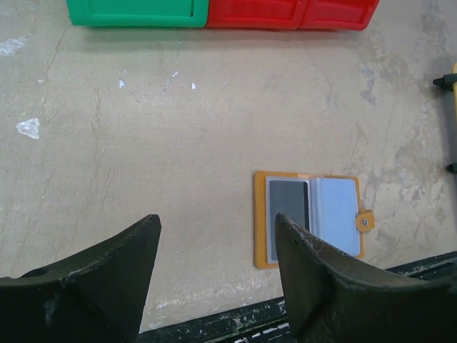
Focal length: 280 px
Prompt: Can you tell me which way the gripper should slide sideways to line up with the grey credit card?
1) right 2) left
Response: 1

Prompt: Please indicate whether the robot's gripper is to the left or right of the orange-tan bifold card holder at column 323, row 203 in the image.
1) right 2) left
Response: 2

